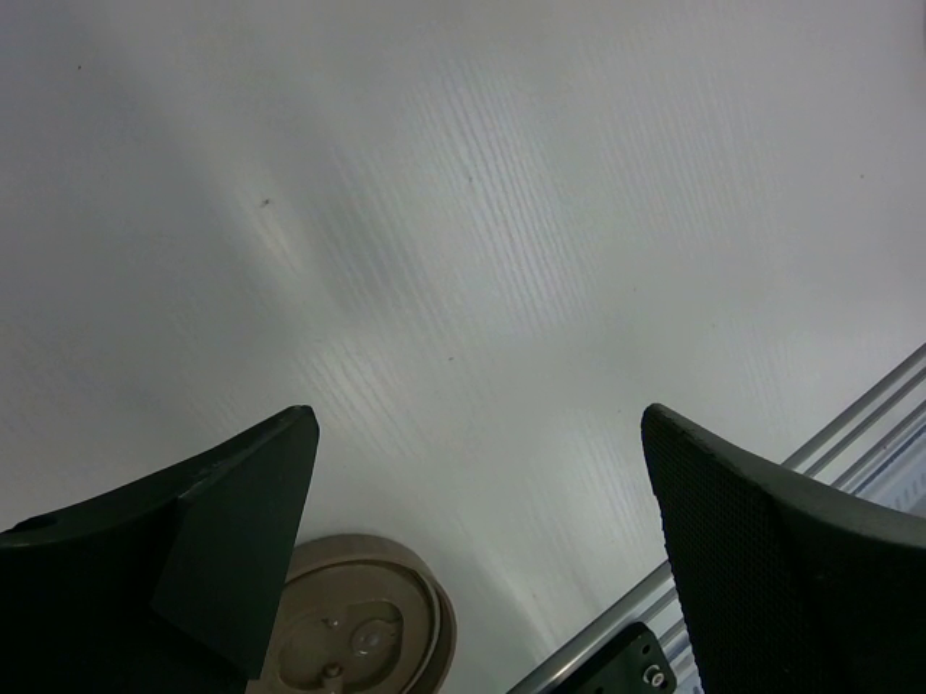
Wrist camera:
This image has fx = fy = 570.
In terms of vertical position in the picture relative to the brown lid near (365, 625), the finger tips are further up.
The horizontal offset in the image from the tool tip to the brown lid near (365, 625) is 5.2 cm left.
